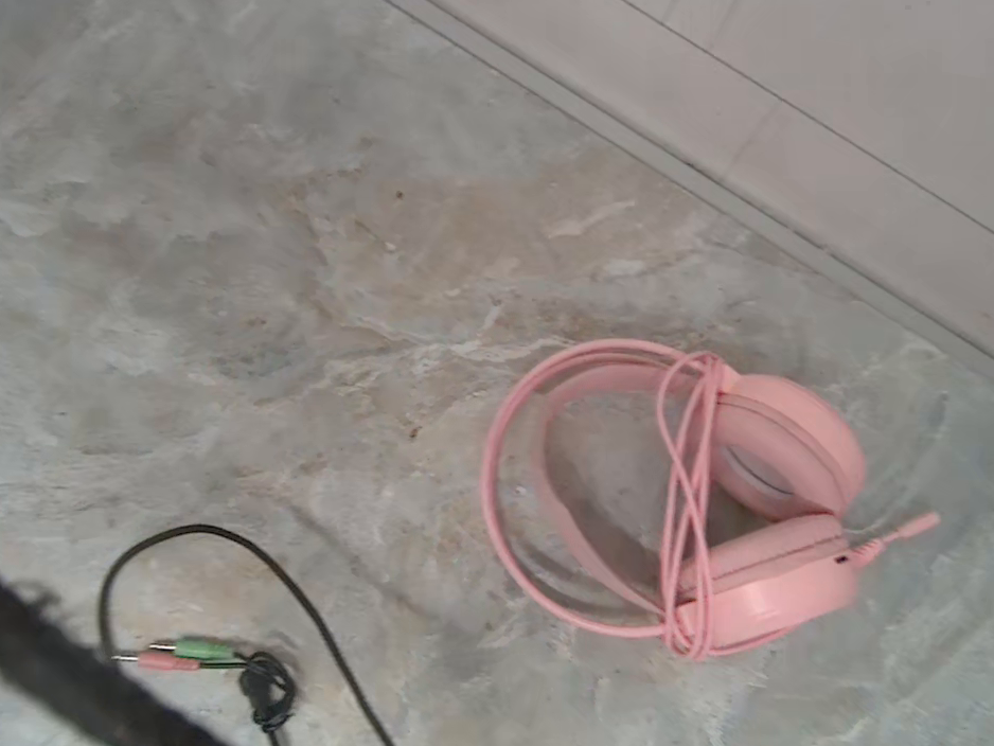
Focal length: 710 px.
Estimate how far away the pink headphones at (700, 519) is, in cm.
39.8
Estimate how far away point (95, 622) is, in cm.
41.1
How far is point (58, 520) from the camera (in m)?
0.423
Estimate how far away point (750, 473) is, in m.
0.439
